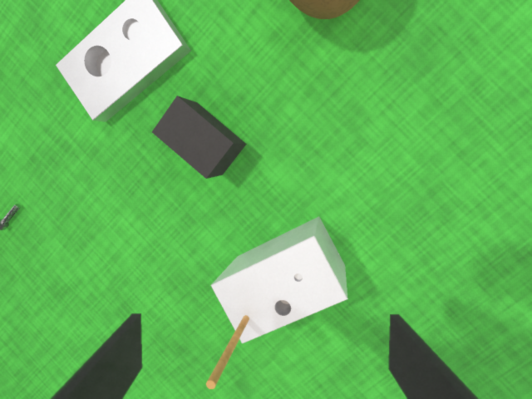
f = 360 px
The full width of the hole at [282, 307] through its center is 0.01 m.
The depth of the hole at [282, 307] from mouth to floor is 0.02 m.
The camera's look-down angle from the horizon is 77°.
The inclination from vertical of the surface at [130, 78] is 90°.
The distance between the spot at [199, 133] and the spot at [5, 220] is 0.21 m.
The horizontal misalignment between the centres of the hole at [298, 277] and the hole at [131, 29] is 0.21 m.
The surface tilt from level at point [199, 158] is 0°.
